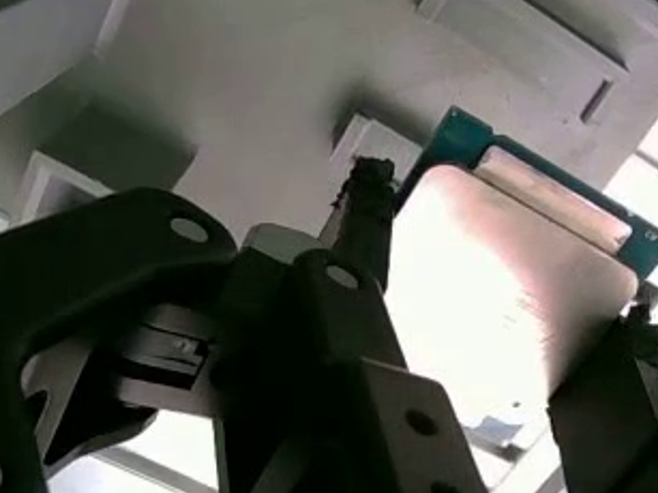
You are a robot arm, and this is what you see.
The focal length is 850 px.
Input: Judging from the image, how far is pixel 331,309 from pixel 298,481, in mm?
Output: 21
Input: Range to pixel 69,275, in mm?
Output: 95
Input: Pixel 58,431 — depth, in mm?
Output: 109
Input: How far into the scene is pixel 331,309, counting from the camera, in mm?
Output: 102
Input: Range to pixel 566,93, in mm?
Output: 232
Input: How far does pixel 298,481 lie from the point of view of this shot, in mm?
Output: 92
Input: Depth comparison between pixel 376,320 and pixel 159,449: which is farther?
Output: pixel 159,449
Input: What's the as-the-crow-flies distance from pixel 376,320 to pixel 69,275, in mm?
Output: 35
